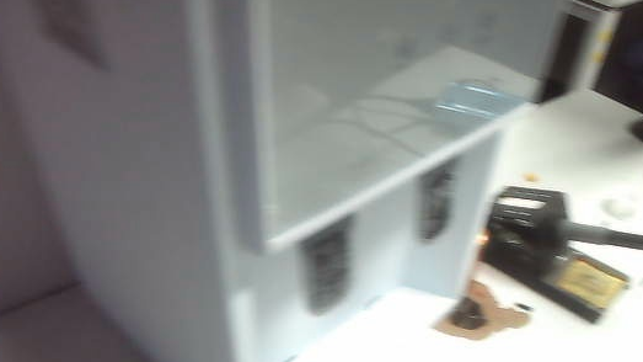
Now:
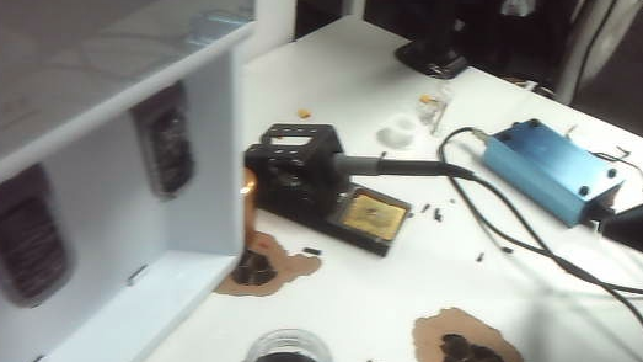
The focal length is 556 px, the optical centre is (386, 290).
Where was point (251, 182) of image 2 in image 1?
[484, 237]
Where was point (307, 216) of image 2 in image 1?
[525, 273]
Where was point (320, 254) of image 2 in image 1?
[530, 311]
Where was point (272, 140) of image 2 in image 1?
[500, 200]
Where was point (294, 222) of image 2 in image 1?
[511, 277]
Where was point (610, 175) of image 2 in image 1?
out of view
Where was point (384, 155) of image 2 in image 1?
[607, 225]
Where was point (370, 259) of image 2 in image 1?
[580, 324]
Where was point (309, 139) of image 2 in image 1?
[542, 204]
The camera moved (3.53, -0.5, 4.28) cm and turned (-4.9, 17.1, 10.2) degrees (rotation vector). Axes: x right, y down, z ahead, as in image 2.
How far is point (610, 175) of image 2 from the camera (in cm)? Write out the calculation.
Same point in image 1: out of view, so can't triangulate
Estimated depth ≈ 60.6 cm
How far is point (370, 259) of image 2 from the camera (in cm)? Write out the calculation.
Same point in image 1: (580, 324)
Lens distortion: small
Without the rotation = (580, 324) rotated by (4.9, -17.1, -10.2) degrees = (406, 257)
Parallax in x = 406 − 370 = 36 px
Pixels from centre = 406 − 386 = 20 px
Depth = (focal length × move right − pixels from centre × move ahead) ÷ parallax = (556 × 3.53 − 20 × 4.28) ÷ 36 = (1962.68 − 85.6) ÷ 36 = 1877.08 ÷ 36 = 52.1 cm
